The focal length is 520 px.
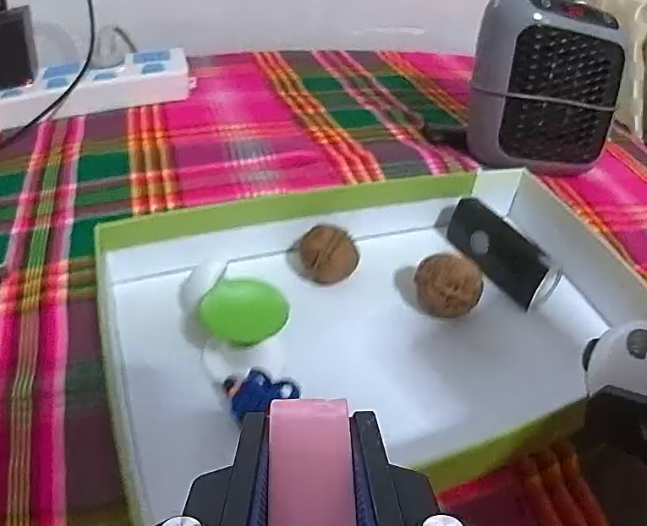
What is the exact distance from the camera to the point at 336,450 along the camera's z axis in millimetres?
103

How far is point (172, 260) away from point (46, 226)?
9.3 cm

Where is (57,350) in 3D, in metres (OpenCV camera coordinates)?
(-0.115, 0.037, 0.202)

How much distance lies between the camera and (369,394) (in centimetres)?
20.2

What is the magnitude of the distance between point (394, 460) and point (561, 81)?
0.270 m

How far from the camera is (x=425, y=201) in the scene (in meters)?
0.277

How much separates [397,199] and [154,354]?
144mm

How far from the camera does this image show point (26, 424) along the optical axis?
6.80 inches

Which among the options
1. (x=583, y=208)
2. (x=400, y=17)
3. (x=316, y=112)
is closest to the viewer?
(x=583, y=208)

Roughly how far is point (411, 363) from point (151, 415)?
4.27 inches

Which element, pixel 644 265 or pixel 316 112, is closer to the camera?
pixel 644 265

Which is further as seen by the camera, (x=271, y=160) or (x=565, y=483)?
(x=271, y=160)

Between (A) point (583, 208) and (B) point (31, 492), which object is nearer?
(B) point (31, 492)

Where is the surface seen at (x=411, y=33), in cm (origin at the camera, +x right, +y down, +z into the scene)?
(11.3, -29.3, 61.2)

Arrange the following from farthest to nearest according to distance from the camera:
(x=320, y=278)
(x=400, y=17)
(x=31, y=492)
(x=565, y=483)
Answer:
(x=400, y=17) → (x=320, y=278) → (x=565, y=483) → (x=31, y=492)

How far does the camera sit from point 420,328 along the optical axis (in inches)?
9.12

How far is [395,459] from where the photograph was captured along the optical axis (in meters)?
0.180

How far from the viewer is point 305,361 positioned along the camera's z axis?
0.696ft

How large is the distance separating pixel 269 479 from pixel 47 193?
0.877 ft

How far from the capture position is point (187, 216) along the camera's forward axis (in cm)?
22.8

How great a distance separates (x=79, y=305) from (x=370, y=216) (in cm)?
15.1

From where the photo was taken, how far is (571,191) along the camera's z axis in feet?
1.134

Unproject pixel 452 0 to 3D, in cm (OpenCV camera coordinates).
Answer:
(16.7, -33.9, 59.6)
